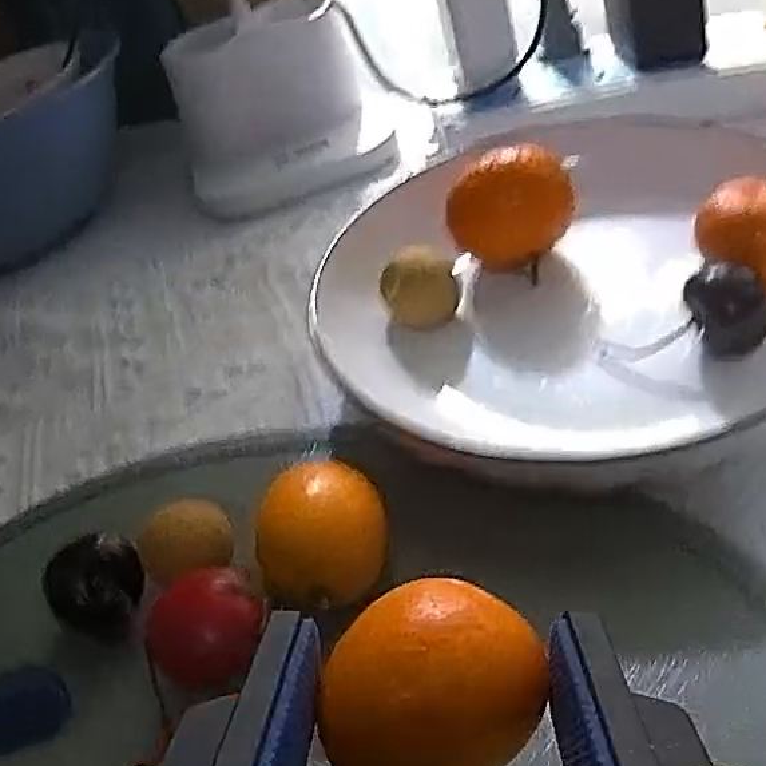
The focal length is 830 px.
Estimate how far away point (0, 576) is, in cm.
23.2
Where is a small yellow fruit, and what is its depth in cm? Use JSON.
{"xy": [193, 534], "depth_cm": 20.3}
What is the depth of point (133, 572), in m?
0.204
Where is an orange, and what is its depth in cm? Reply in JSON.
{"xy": [431, 697], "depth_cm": 10.9}
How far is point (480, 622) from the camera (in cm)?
11.6
